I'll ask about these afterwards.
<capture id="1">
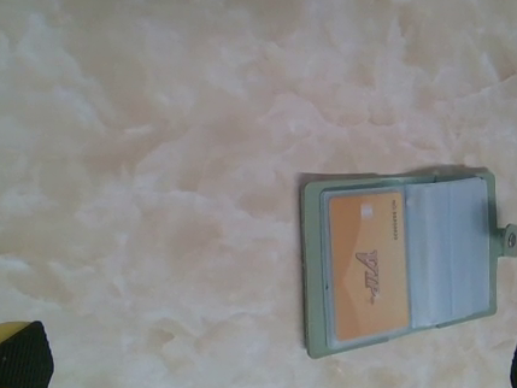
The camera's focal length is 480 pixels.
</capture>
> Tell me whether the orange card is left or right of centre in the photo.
right
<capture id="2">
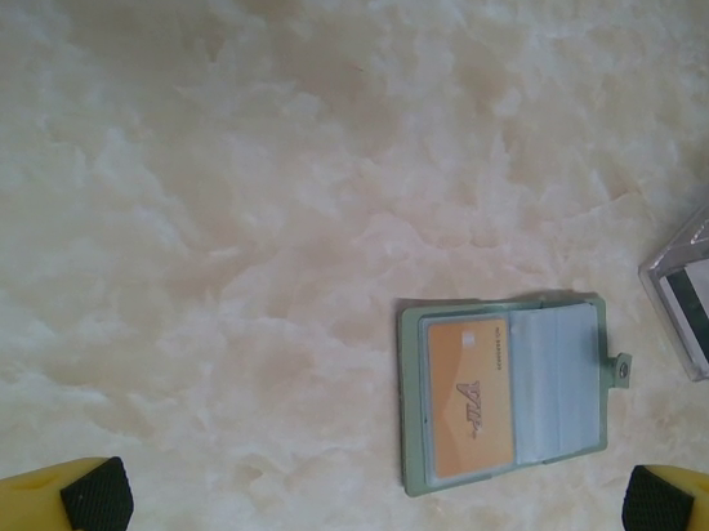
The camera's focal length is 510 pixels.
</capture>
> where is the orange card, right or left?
right
